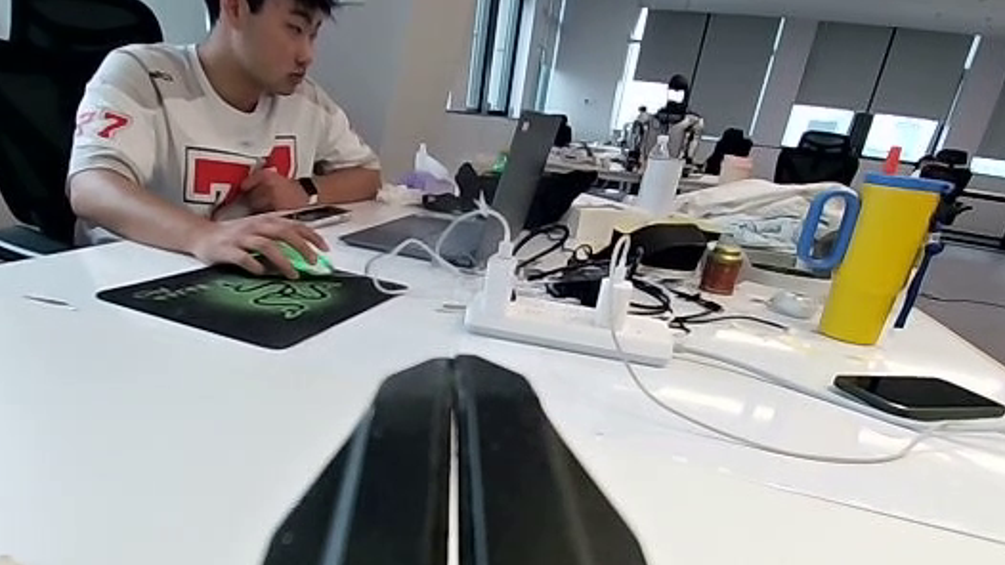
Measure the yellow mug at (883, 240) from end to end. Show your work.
True size ~ 20.0 cm
Edges: (845, 341), (908, 178)
Size in the image = sqrt((908 - 845)**2 + (341 - 178)**2) = 175 px
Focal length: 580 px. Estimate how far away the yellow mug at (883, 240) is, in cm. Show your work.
Distance = focal length * true size / size in the image = 580 * 20.0 / 175 = 66.3 cm
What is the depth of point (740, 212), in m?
1.39
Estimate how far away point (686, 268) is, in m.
1.04
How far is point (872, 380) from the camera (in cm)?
58.4
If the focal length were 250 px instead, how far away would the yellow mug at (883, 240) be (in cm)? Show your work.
Distance = focal length * true size / size in the image = 250 * 20.0 / 175 = 28.6 cm
